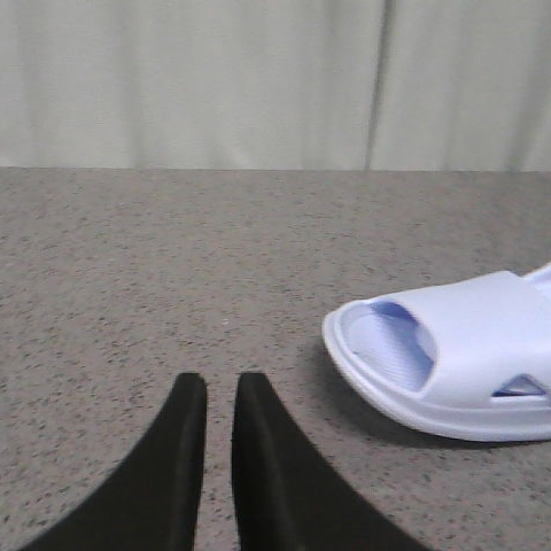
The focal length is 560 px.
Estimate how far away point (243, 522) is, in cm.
9.6
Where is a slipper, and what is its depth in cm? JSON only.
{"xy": [481, 358], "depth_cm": 27.2}
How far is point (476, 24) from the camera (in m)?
0.570
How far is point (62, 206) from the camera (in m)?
0.499
